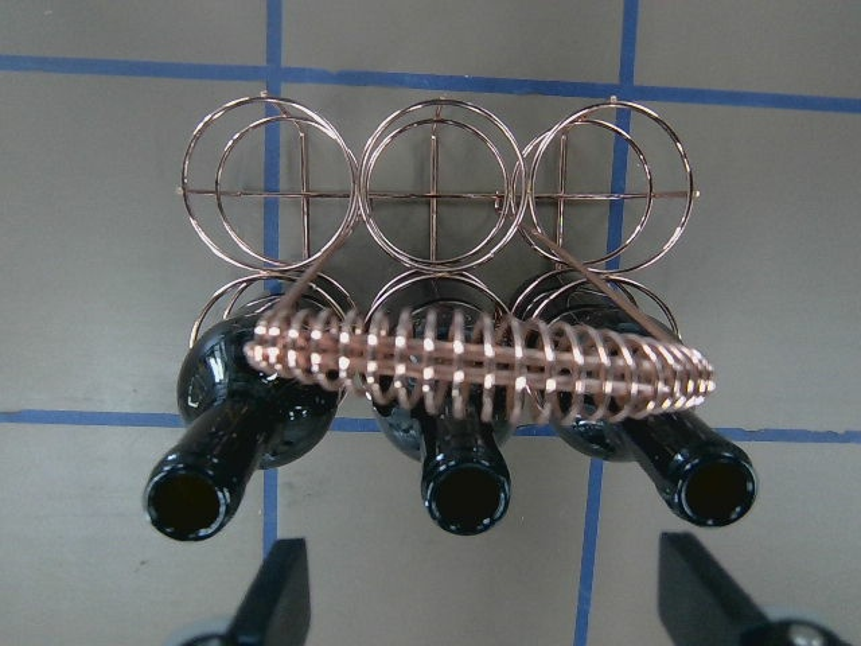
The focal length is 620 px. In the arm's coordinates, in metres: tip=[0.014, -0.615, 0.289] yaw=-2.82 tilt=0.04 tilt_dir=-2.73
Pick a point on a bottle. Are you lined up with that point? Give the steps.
Bottle: at (249, 420)
Spot straight below the gripper: (470, 508)
Gap right in the image ≈ -0.073 m
Gap up in the image ≈ 0.021 m
Image right, in the arm's axes = (cos(yaw), sin(yaw)) = (cos(-2.82), sin(-2.82)) = (-0.949, -0.316)
Image up, in the arm's axes = (-sin(yaw), cos(yaw)) = (0.316, -0.949)
Move = gap right · image right + gap up · image up = -0.073 · (-0.949, -0.316) + 0.021 · (0.316, -0.949) = (0.076, 0.003) m
Goal = tip + move = (0.014, -0.615) + (0.076, 0.003) = (0.090, -0.612) m
Length of the move = √(0.076² + 0.003²) = 0.076 m
Lined up (within 0.02 m)? 0.076 ≥ 0.02, so no
